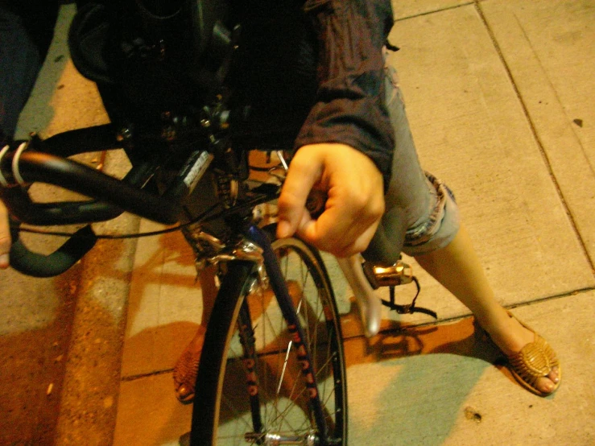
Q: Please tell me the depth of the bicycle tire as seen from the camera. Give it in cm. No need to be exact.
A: 118 cm from the camera.
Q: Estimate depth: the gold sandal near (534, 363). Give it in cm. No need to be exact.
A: Looks like 105 cm.
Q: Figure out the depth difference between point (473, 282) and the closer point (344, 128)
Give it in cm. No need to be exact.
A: Just about 34 cm.
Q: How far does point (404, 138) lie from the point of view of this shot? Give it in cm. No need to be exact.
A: I'd say 81 cm.
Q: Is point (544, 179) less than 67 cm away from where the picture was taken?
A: no
